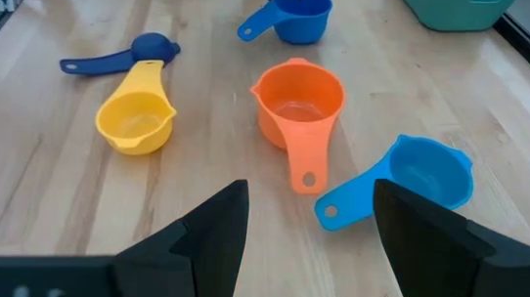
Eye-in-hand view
**If a sideways scanning beam hits the orange cup at column 298, row 91 after the yellow cup at column 135, row 115, is it travelling toward the left or right?
A. left B. right**
B. right

**Which way, left or right, should you tell someone standing behind the camera and facing the same way to turn so the yellow cup at column 135, row 115 is straight ahead?
A. right B. left**
B. left

